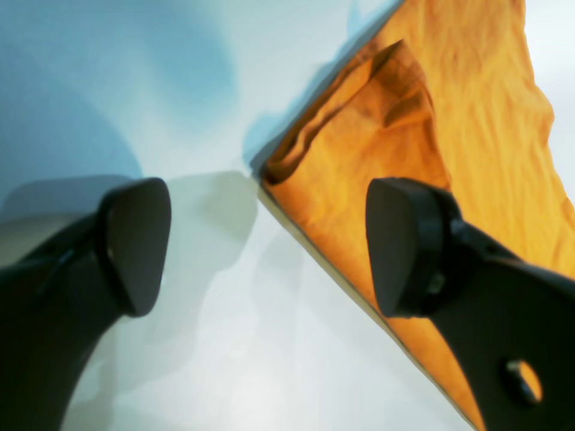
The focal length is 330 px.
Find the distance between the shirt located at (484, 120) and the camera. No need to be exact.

27 cm

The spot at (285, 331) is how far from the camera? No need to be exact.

17 cm

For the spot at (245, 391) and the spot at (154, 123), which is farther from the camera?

The spot at (245, 391)

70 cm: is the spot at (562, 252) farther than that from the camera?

No

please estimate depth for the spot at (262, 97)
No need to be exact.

16 cm

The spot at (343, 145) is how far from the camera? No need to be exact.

18 cm

